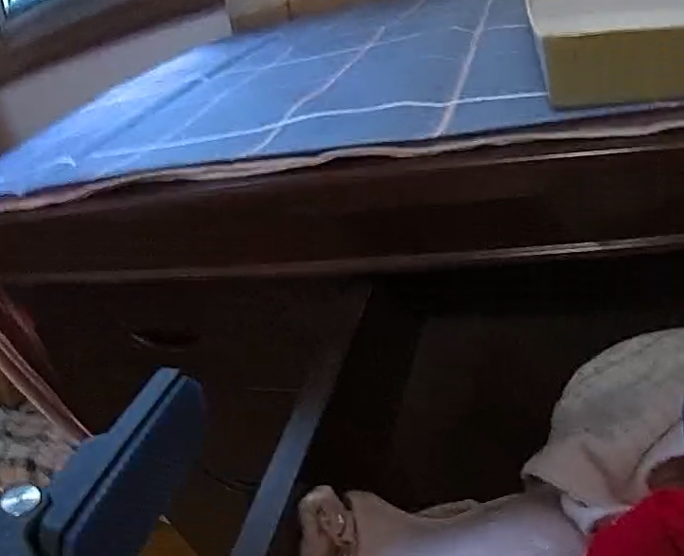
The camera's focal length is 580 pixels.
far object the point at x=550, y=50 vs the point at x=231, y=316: The point at x=231, y=316
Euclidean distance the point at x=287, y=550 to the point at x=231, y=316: 18.7 centimetres
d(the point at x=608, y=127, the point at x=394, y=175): 8.3 centimetres
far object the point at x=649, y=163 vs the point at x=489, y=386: The point at x=489, y=386
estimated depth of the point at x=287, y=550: 17.8 centimetres
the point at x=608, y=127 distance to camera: 19.2 centimetres
